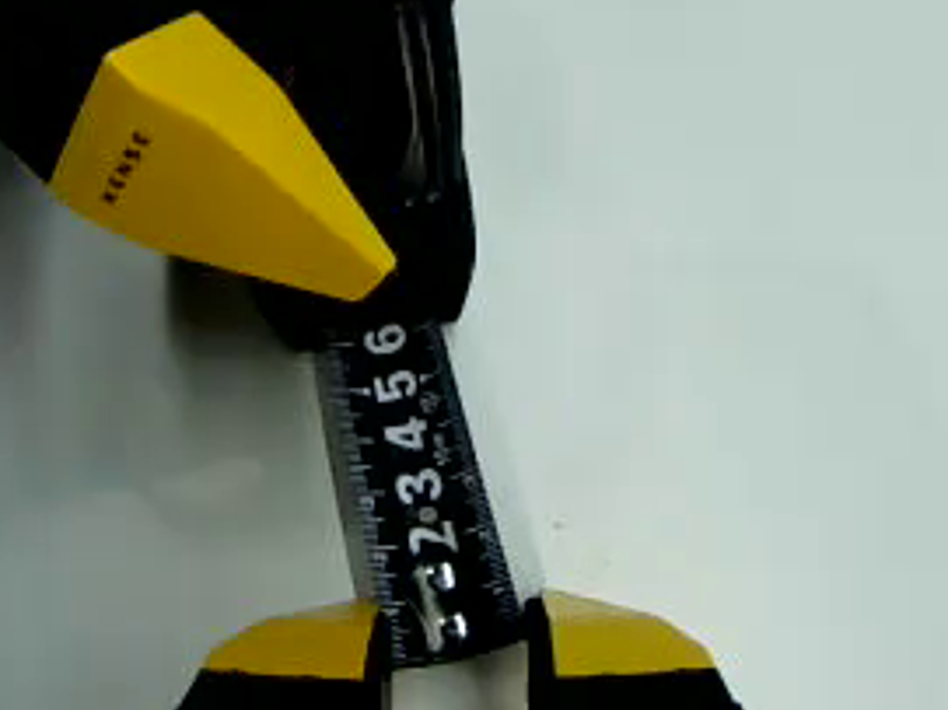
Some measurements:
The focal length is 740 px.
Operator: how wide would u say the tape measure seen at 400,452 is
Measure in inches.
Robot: roughly 0.9in
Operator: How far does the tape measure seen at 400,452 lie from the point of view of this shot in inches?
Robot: roughly 4.8in
